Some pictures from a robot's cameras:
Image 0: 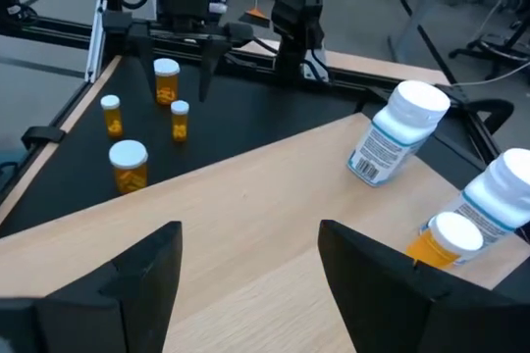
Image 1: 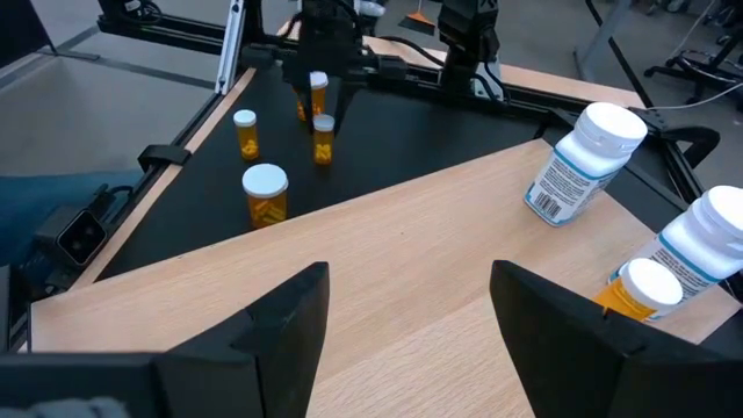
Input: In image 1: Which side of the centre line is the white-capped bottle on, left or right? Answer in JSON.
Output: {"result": "right"}
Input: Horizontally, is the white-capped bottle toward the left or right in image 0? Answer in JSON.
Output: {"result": "right"}
